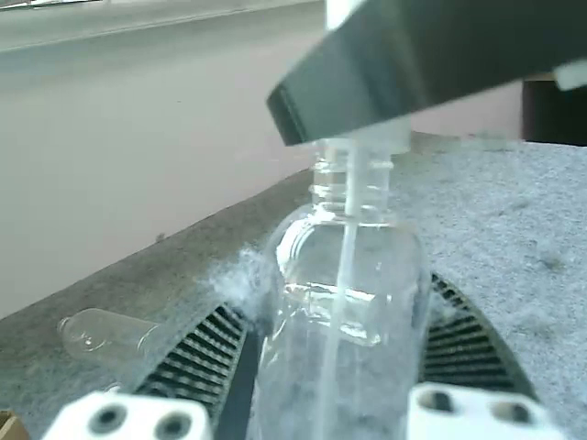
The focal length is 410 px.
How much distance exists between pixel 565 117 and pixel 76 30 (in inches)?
48.09

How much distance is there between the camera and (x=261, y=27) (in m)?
0.53

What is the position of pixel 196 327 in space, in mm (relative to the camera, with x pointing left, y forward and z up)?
(23, 101, -27)

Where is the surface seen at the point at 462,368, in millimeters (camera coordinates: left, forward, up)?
(-35, 85, -31)

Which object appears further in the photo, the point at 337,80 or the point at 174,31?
the point at 174,31

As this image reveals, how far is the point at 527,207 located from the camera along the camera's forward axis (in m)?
0.44

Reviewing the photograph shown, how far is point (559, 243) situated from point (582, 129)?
3.198ft

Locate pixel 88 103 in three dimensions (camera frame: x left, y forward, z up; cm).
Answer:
(20.8, 42.5, 11.8)

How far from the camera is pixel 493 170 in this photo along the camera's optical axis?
1.787 ft

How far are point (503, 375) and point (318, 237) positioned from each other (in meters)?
0.05

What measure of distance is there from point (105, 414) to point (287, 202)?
49.0cm

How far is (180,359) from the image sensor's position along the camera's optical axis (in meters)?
0.09

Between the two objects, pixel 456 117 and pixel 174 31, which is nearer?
pixel 174 31

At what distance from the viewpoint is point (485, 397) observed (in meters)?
0.07

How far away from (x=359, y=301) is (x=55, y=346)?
1.176 ft

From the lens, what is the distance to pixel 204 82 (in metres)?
0.50

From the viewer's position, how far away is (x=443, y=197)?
0.50 m

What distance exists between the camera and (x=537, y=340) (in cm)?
27.9

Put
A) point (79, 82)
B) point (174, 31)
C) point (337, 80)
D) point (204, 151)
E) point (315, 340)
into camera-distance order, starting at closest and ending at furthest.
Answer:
point (337, 80), point (315, 340), point (79, 82), point (174, 31), point (204, 151)

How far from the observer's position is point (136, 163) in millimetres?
471

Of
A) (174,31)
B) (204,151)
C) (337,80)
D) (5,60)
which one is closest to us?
(337,80)

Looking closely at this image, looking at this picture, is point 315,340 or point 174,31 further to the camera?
point 174,31

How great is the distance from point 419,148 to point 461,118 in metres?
0.34
